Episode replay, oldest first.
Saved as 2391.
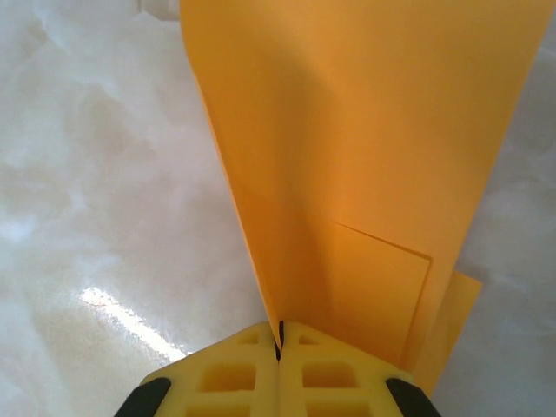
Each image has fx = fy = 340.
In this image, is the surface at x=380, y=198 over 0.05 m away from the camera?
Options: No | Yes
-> Yes
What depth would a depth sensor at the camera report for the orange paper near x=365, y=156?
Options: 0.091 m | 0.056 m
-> 0.091 m
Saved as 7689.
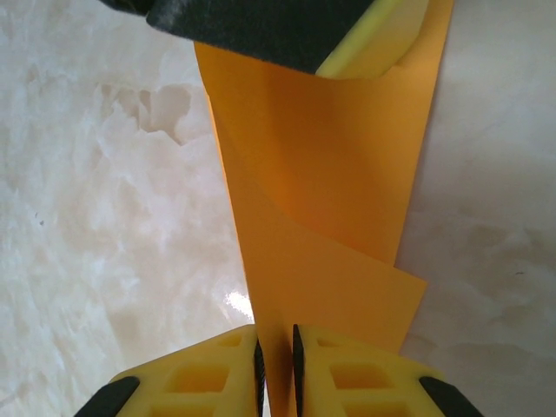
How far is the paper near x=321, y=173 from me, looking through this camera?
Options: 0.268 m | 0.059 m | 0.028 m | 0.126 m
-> 0.126 m
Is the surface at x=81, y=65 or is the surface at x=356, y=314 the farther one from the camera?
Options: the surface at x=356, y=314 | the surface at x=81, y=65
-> the surface at x=81, y=65
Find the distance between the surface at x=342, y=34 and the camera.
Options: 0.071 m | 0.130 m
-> 0.071 m
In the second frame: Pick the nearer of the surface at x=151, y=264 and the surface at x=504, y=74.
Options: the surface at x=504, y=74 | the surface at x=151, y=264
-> the surface at x=504, y=74
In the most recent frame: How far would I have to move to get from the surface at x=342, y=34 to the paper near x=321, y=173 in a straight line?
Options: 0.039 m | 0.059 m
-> 0.059 m
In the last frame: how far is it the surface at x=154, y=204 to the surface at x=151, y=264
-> 0.030 m
